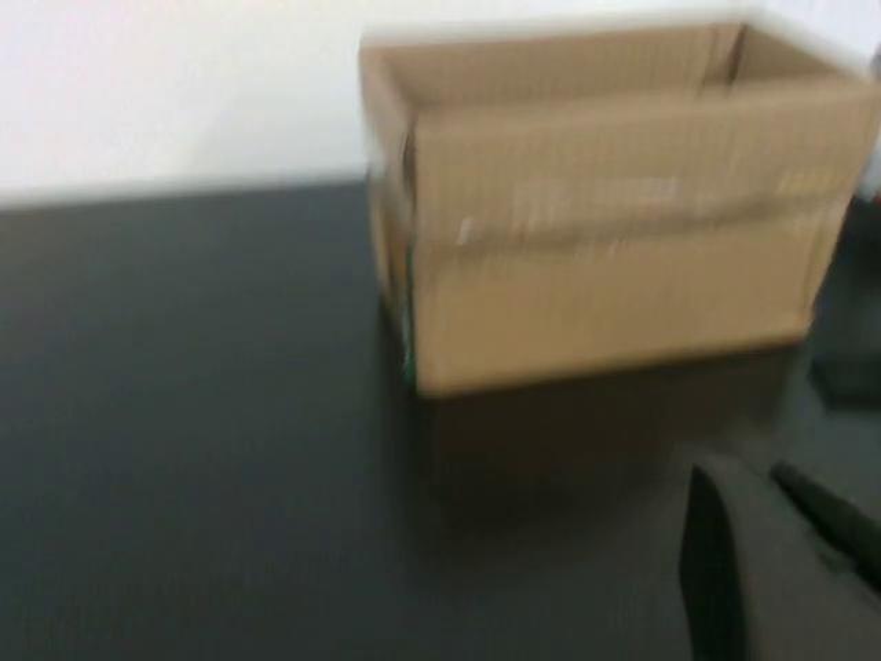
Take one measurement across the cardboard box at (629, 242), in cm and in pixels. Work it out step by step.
Physical size ≈ 16.0 cm
Endpoints: (617, 32), (637, 362)
Size in the image = √((637 - 617)² + (362 - 32)²) = 331 px
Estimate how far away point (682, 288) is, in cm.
37.0
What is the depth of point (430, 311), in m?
0.350
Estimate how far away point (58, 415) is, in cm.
36.0
